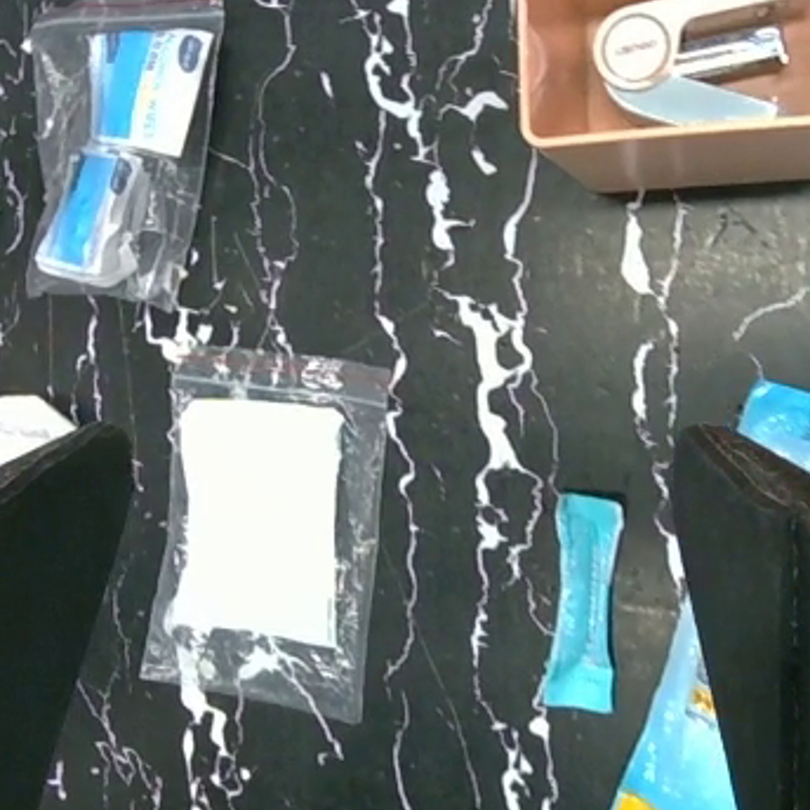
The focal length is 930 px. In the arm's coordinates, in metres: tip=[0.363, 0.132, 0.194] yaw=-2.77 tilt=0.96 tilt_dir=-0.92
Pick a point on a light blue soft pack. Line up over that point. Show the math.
Light blue soft pack: at (580, 669)
Where the gripper would land: (600, 397)
Offset right in the image: about -0.006 m
Offset up in the image: about -0.093 m
Image right, in the arm's axes = (cos(yaw), sin(yaw)) = (cos(-2.77), sin(-2.77)) = (-0.932, -0.363)
Image up, in the arm's axes = (-sin(yaw), cos(yaw)) = (0.363, -0.932)
Move = offset right * image right + offset up * image up = -0.006 * (-0.932, -0.363) + (-0.093) * (0.363, -0.932) = (-0.028, 0.089) m
Goal = tip + move = (0.363, 0.132) + (-0.028, 0.089) = (0.335, 0.221) m
Distance to move = sqrt((-0.028)^2 + 0.089^2) = 0.093 m
Lined up already (within 0.02 m)? 0.093 >= 0.02, so no
